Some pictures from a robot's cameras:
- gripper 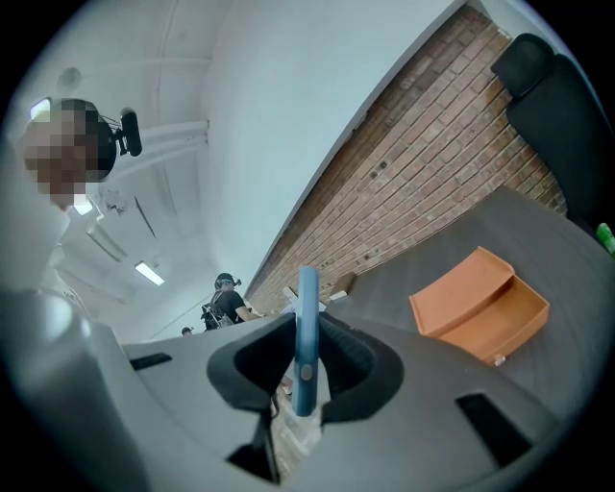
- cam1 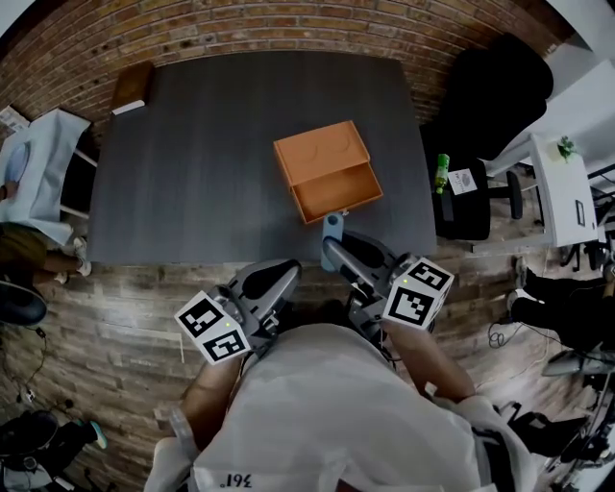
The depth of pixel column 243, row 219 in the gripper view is 139.3 cm.
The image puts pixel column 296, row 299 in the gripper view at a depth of 177.3 cm.
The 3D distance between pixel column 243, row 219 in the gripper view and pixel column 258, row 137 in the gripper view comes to 81.4 cm.
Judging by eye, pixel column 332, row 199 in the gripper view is 87.8 cm from the camera.
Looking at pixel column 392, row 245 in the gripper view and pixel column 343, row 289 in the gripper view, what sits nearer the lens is pixel column 392, row 245 in the gripper view.
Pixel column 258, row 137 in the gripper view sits 80.8 cm from the camera.
